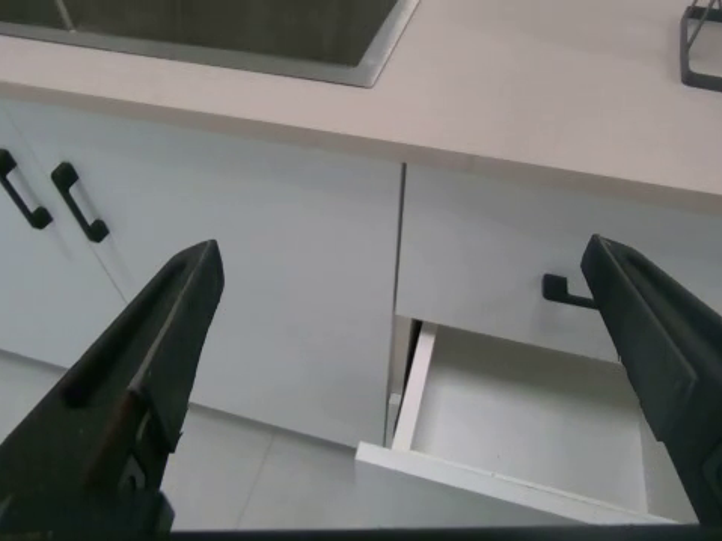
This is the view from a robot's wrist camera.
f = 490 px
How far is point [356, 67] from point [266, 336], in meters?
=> approximately 0.349 meters
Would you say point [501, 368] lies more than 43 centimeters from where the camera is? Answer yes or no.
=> yes
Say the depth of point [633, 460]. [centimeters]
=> approximately 59.8 centimeters
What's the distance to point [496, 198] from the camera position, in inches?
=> approximately 13.9 inches
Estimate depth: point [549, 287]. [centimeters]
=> approximately 40.7 centimeters
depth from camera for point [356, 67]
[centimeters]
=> approximately 38.3 centimeters
